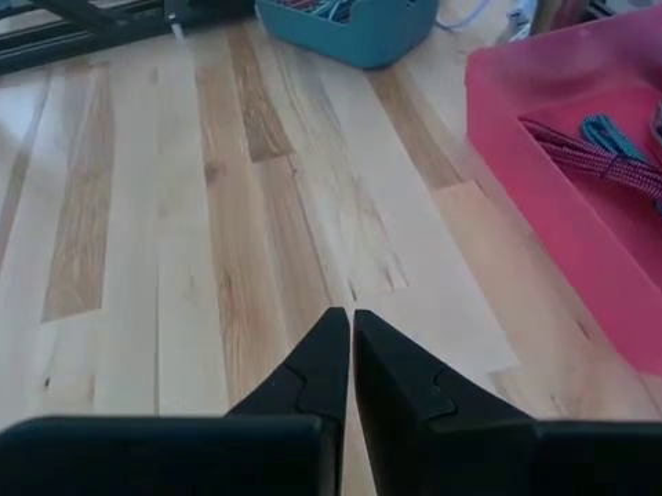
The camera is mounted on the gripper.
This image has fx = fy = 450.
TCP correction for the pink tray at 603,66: right: 23.9 centimetres, then up: 6.9 centimetres
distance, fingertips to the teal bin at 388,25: 39.7 centimetres
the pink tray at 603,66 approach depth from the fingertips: 31.5 centimetres
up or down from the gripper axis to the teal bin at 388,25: up
